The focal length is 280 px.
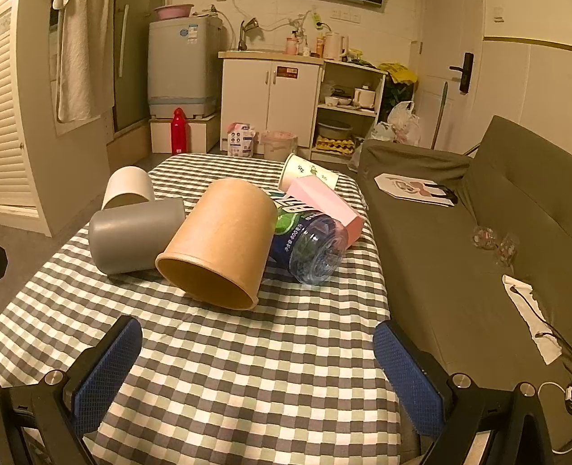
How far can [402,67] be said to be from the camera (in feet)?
5.941

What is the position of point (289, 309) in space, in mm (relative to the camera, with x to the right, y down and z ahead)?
(4, 72, 255)

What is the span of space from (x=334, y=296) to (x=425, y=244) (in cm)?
62.2

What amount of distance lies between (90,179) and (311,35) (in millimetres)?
1996

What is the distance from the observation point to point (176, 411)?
157mm

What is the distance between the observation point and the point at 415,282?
638 millimetres

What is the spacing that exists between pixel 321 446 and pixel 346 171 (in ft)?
6.593

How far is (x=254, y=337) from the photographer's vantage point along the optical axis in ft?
0.739

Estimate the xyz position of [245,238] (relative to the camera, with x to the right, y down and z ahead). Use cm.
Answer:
(-3.0, 0.4, 20.8)

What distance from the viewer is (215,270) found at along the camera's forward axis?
181 mm

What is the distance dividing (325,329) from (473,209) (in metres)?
1.091

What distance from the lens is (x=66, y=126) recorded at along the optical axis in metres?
0.973

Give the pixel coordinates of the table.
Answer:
[214,387]

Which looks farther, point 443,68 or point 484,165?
point 443,68

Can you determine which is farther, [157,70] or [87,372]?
[157,70]

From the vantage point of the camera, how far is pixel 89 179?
1257mm

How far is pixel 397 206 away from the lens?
0.948 meters

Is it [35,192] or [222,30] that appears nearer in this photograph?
[35,192]
